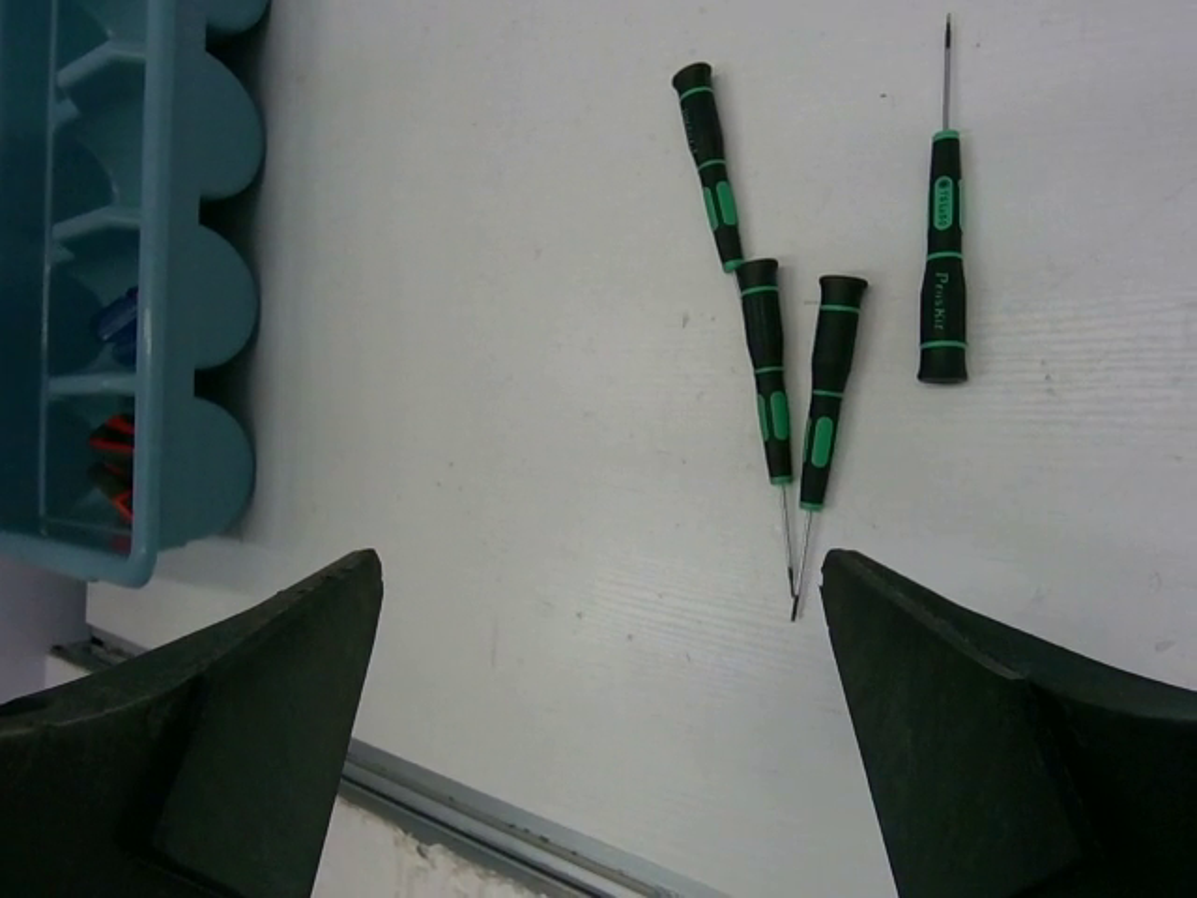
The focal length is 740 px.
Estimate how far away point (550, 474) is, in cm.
39.3
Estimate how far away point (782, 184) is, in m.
0.32
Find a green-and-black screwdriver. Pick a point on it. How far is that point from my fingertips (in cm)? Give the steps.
Where the fingertips would meet: at (597, 570), depth ≈ 14.9 cm
Green-and-black screwdriver: at (941, 328), depth ≈ 27.5 cm
Forward = object depth - fingertip depth = 27.5 - 14.9 = 12.6 cm
Right of the fingertips ≈ 12.7 cm
Down from the fingertips ≈ -7.1 cm
Straight-line distance = √(forward² + right² + down²) = √(12.6² + 12.7² + (-7.1)²) = 19.2 cm
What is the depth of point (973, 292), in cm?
28.2
